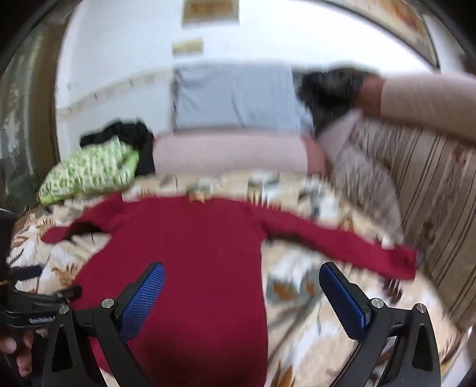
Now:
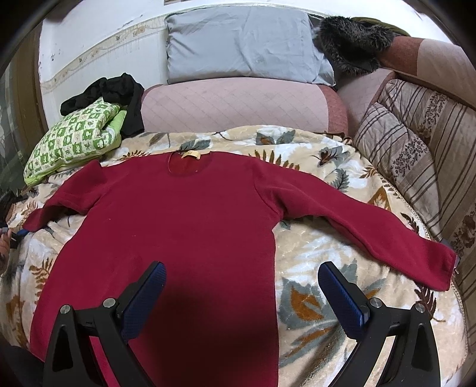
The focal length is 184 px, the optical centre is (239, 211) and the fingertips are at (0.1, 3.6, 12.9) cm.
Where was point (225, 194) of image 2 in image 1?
[225, 223]
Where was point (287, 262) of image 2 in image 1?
[270, 266]
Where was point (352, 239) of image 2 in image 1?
[319, 249]
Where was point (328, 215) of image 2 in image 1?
[303, 235]
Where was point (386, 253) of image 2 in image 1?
[348, 256]
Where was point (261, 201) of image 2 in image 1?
[251, 228]
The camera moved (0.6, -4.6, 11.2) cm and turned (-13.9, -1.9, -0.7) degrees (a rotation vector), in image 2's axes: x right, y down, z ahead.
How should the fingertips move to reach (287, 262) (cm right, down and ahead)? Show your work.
In image 1: (270, 266)
Lens distortion: small
With the camera's turn undone = (270, 266) rotated by (13.9, 1.9, 0.7) degrees = (275, 220)
Disparity in y = 220 - 262 = -42 px
Pixels from centre = 220 - 211 = 9 px
Depth = (focal length * move down - pixels from centre * move ahead) / disparity = (184 * (-4.6) - 9 * 11.2) / (-42) = (-846.4 - 100.8) / (-42) = -947.2 / (-42) = 22.6 cm
Right of the camera: about 6.2 cm
Down from the camera: about 6.5 cm
From the fingertips = (right, down, depth) - fingertips = (6.2, 6.5, 22.6) - (0.1, 3.6, 12.9) = (6.1, 2.9, 9.7) cm
If I closed now, would that point be between the fingertips? no
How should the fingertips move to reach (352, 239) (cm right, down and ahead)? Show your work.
In image 1: (319, 249)
Lens distortion: significant, but it mostly cancels in the depth
With the camera's turn undone = (319, 249) rotated by (13.9, 1.9, 0.7) degrees = (324, 205)
Disparity in y = 205 - 239 = -34 px
Pixels from centre = 205 - 211 = -6 px
Depth = (focal length * move down - pixels from centre * move ahead) / disparity = (184 * (-4.6) - (-6) * 11.2) / (-34) = (-846.4 - (-67.2)) / (-34) = -779.2 / (-34) = 22.9 cm
Right of the camera: about 16.3 cm
Down from the camera: about 4.1 cm
From the fingertips = (right, down, depth) - fingertips = (16.3, 4.1, 22.9) - (0.1, 3.6, 12.9) = (16.2, 0.5, 10.0) cm
If I closed now, would that point be between the fingertips? no
